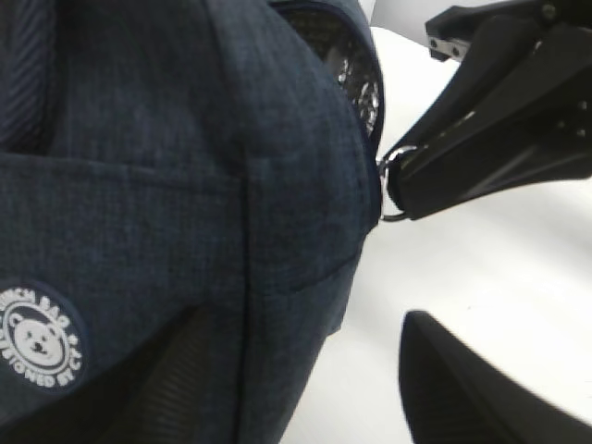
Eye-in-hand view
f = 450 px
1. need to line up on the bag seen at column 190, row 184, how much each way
left: 1.1 inches, up: 1.7 inches
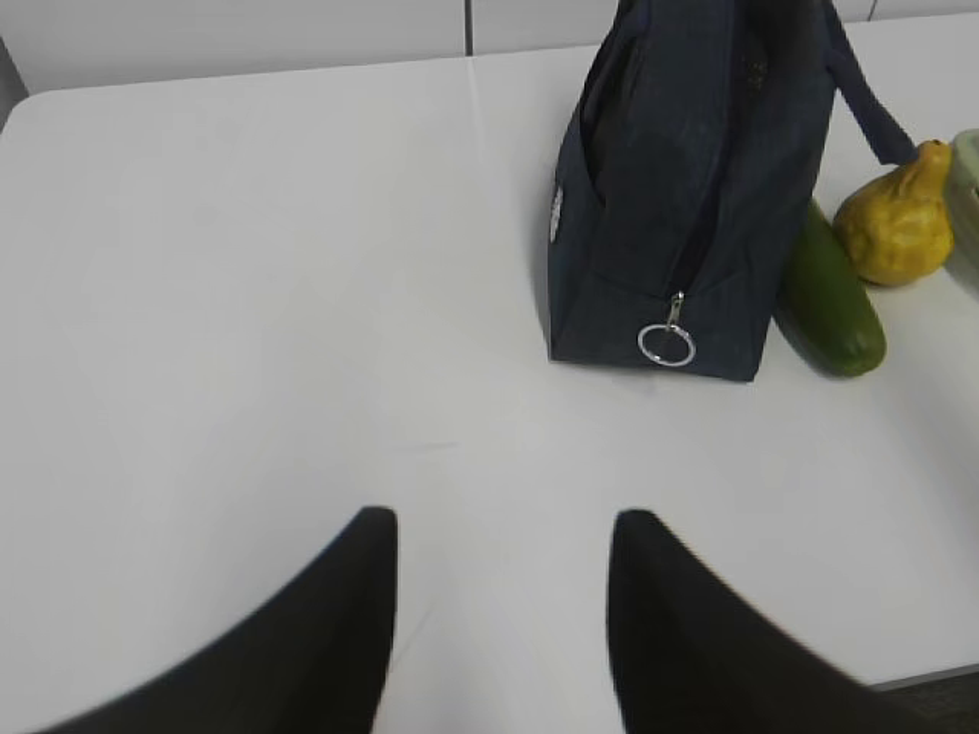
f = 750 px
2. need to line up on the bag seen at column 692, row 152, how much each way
right: 3.3 inches, up: 1.4 inches
